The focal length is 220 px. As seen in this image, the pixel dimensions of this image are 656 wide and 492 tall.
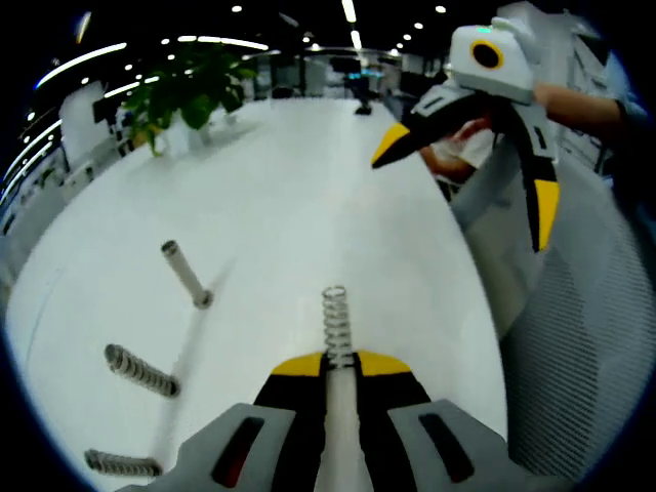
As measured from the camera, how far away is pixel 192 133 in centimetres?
39.6

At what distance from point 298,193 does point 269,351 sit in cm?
19.0

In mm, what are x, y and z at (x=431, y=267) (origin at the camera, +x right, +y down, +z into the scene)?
(85, 14, 178)

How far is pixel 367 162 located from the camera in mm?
344

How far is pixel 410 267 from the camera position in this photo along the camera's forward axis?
0.584ft

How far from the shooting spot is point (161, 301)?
136 millimetres

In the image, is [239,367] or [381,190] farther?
[381,190]

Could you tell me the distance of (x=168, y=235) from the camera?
0.195 m

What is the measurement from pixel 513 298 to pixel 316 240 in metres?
0.194

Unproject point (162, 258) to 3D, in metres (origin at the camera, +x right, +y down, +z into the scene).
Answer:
(-0.174, 0.008, 0.170)

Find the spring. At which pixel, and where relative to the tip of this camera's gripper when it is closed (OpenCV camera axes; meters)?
[335,317], offset (-0.003, -0.018, 0.015)

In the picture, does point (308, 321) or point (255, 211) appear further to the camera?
point (255, 211)

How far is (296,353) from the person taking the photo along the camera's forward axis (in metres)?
0.122

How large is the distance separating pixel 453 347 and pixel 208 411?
16.3cm

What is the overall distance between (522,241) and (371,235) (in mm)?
158

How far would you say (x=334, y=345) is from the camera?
0.115m

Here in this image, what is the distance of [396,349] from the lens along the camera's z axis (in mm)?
126

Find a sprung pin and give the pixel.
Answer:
(138, 372)

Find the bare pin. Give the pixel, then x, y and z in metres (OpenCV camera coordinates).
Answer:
(186,271), at (-0.096, 0.013, 0.116)

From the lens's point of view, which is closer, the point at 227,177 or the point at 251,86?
the point at 227,177
